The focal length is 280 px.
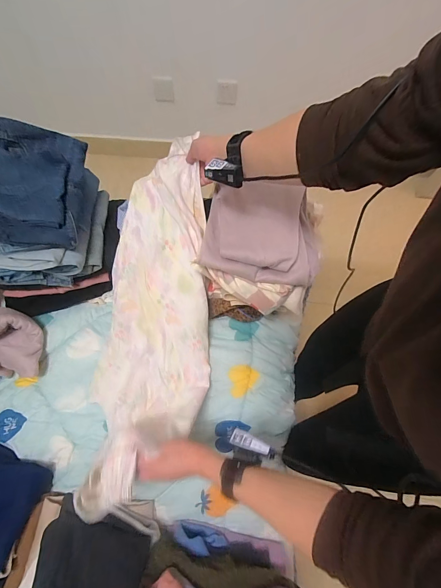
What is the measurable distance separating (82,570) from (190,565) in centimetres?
20.5

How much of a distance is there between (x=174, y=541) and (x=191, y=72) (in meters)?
1.547

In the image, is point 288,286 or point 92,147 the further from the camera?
point 92,147

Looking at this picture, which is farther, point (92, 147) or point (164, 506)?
point (92, 147)

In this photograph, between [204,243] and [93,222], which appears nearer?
[204,243]

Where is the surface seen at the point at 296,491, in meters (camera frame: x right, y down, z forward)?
(0.096, 0.256, 0.343)

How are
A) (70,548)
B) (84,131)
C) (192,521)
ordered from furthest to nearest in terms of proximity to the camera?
(84,131), (192,521), (70,548)

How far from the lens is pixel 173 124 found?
147.5cm

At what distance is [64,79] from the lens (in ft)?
3.808

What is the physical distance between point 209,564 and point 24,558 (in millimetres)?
380

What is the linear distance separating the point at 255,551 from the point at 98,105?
5.589 ft

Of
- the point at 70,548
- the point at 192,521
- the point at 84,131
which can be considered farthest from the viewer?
the point at 84,131

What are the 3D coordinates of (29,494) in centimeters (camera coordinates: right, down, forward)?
(-44.1, 46.2, 55.0)

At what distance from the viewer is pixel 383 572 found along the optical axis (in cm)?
22.1

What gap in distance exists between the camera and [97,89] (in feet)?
4.108

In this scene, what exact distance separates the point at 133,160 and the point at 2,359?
1340 mm

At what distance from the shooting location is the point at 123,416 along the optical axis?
61.8 centimetres

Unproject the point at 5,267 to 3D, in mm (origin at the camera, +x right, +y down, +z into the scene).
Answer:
(-500, -58, 617)

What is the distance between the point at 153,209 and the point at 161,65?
2.896 feet

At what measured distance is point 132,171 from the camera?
5.490 ft

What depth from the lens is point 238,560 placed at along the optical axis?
51.7cm

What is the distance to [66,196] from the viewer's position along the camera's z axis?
612mm

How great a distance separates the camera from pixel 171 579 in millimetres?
431
